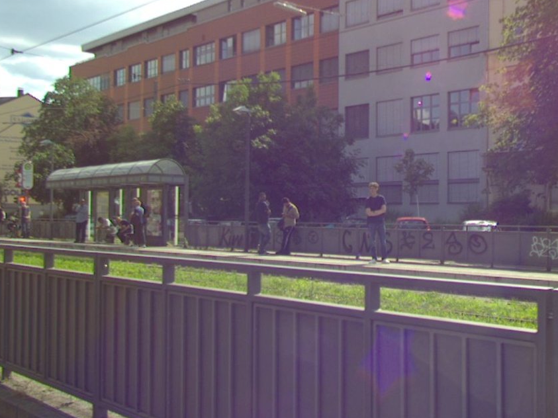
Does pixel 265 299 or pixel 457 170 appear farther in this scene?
pixel 457 170

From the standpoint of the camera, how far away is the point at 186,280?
1647cm

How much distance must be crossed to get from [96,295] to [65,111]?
167 ft

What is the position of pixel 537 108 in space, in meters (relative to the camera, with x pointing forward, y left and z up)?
(24.26, -9.90, 3.78)

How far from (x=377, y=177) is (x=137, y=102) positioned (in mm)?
37892

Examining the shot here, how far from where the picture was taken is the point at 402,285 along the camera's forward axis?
13.7m

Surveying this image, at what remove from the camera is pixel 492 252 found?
14.7 metres

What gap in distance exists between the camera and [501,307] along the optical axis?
1033 centimetres

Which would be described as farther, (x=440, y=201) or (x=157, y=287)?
(x=440, y=201)

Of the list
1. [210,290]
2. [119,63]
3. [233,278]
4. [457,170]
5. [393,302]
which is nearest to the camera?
[393,302]

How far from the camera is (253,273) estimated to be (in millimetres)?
17404

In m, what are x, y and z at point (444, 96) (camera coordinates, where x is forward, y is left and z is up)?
(45.88, -11.81, 7.80)

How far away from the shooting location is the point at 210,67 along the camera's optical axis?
67884 mm

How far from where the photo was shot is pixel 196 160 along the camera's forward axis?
144 feet

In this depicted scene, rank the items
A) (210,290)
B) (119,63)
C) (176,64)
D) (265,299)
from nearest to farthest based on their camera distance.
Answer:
(265,299)
(210,290)
(176,64)
(119,63)

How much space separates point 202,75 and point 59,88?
1401cm

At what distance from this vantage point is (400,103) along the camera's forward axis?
161 ft

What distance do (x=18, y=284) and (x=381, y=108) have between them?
38699 millimetres

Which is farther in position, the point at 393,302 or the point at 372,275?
the point at 372,275

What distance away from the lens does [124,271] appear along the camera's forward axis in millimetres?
18593

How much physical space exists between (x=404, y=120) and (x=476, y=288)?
37607mm

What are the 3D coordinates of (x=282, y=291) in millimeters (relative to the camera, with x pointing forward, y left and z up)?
(13211, -109, -1586)

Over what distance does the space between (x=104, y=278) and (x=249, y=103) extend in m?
27.6
